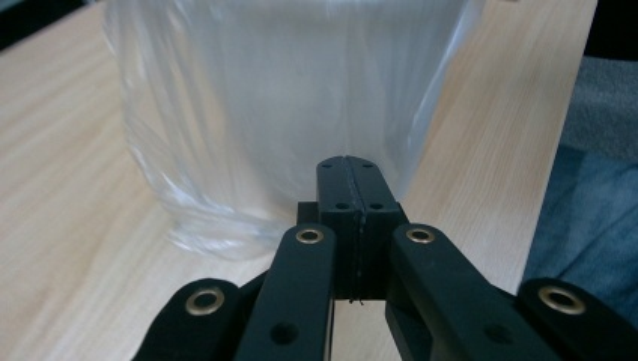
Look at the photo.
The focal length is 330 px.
Seen from the camera, the spot at 250,238 lies at a depth of 220 mm.
For the spot at 379,273 versus the spot at 122,253, closer to the camera is the spot at 379,273.
From the lens, the spot at 307,280 is about 63 mm away.
Measured point to point, the spot at 98,128 and the spot at 379,273 are 317 mm apart.
The distance between the lens and the spot at 69,253 is 226 mm.
From where the picture was taken, the spot at 98,128 is about 303 mm away.
Going straight from the spot at 250,238 to the spot at 307,280 covers 164 mm.
The range from the camera to the spot at 477,39 is 331 mm.
